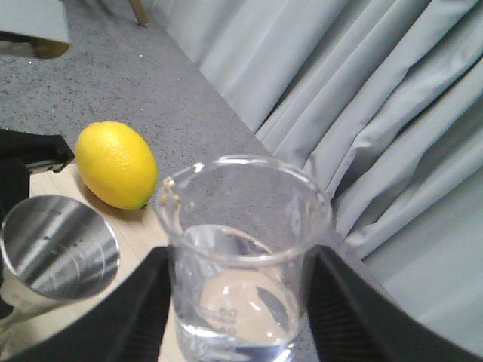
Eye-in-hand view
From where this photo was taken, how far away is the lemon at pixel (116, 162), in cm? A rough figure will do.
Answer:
31 cm
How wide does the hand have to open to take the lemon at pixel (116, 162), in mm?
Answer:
80 mm
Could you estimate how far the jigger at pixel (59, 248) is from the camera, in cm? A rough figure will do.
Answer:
16 cm
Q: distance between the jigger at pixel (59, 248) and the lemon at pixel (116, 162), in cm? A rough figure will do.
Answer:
16 cm
